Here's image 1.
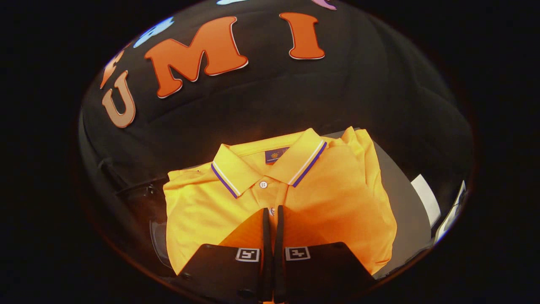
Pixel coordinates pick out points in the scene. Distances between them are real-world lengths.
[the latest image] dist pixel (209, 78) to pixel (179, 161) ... 53 centimeters.
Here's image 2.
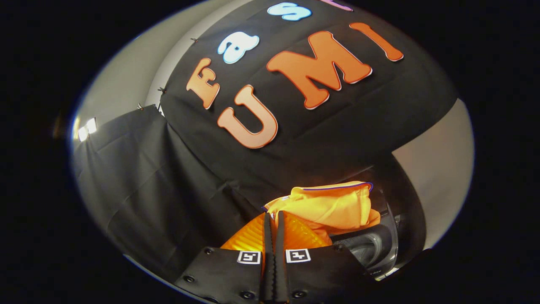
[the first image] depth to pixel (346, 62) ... 43 centimeters.
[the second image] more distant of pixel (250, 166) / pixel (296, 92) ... Pixel (250, 166).
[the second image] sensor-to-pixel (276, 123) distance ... 62 centimeters.
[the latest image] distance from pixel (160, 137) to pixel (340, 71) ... 117 centimeters.
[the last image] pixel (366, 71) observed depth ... 36 centimeters.
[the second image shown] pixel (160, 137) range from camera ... 71 centimeters.
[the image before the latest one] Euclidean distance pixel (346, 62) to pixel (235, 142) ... 73 centimeters.
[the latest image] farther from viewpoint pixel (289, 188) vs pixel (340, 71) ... Pixel (289, 188).
